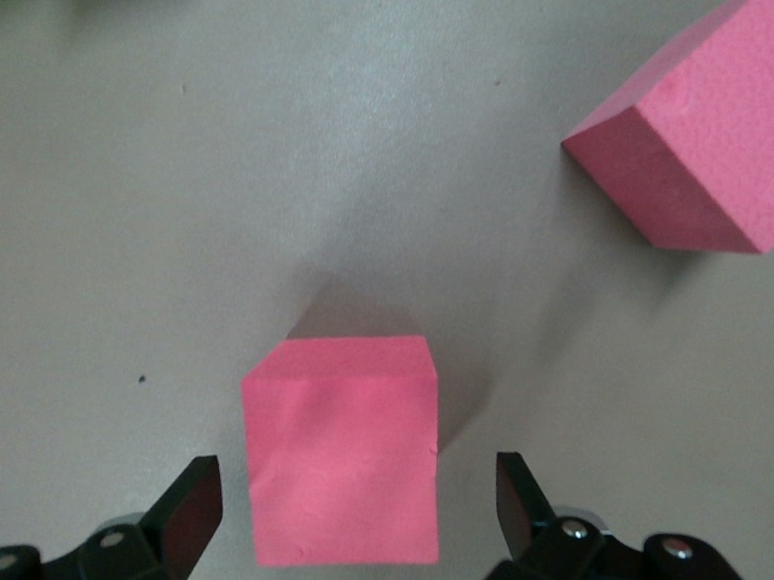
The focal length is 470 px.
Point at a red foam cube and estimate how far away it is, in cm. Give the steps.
Pixel: (341, 447)
Opposite edges: (246, 452), (436, 449)
Span in the image = √((436 - 246)² + (452 - 449)²) = 190 px
True span ≈ 5.7 cm
Depth = focal length × true span / span in the image = 470 × 5.7 / 190 = 14.1 cm
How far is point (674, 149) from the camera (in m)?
0.13
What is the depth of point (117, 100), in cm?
18.7
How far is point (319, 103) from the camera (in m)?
0.19
